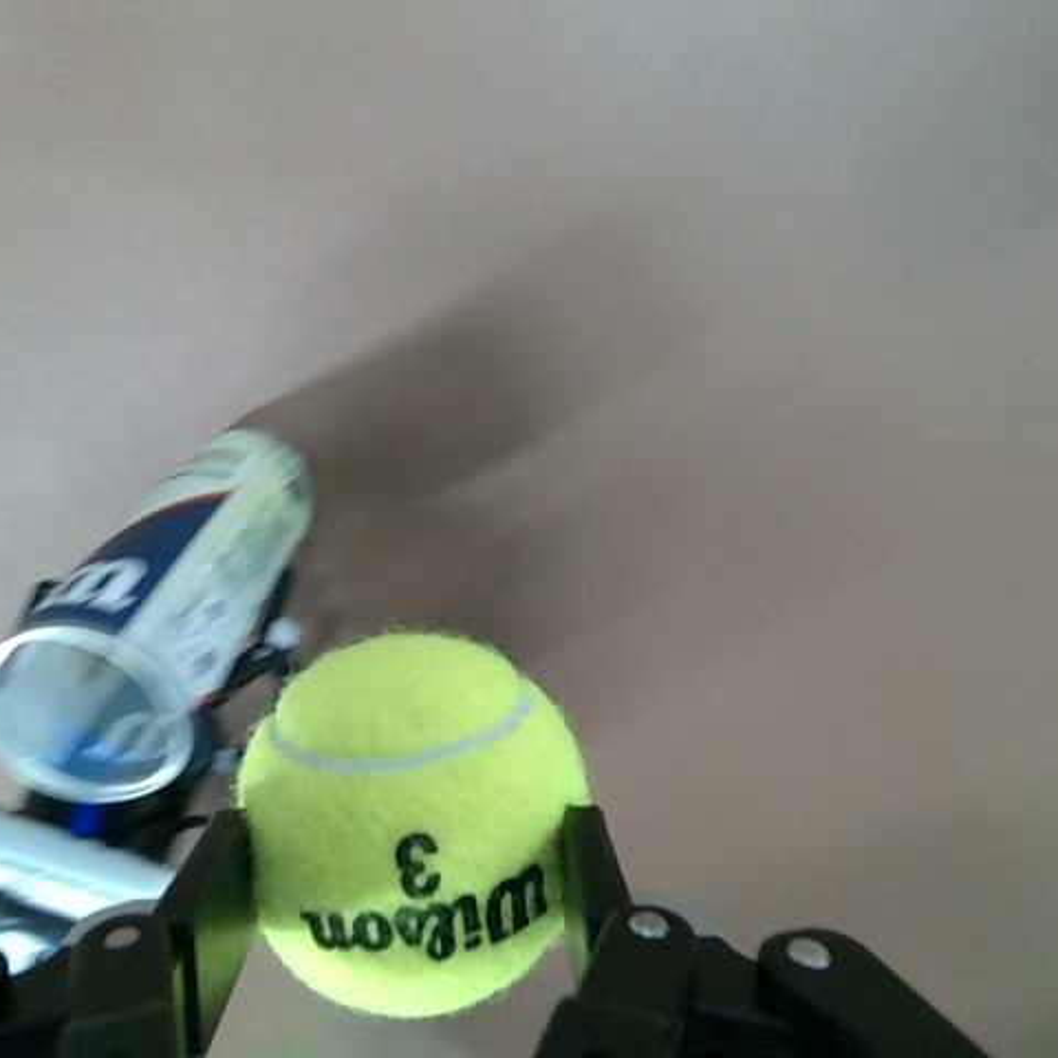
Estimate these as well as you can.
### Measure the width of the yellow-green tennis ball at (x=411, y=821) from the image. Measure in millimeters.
A grasp on the yellow-green tennis ball at (x=411, y=821) requires a jaw opening of about 60 millimeters.

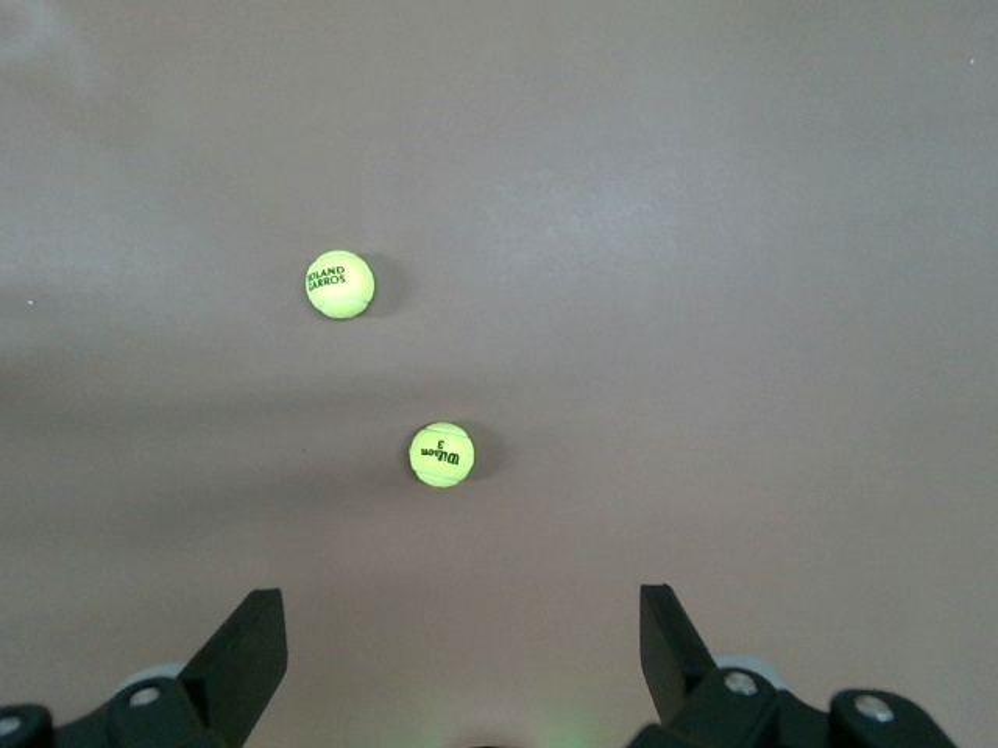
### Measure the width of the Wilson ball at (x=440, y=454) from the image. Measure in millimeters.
A grasp on the Wilson ball at (x=440, y=454) requires a jaw opening of about 69 millimeters.

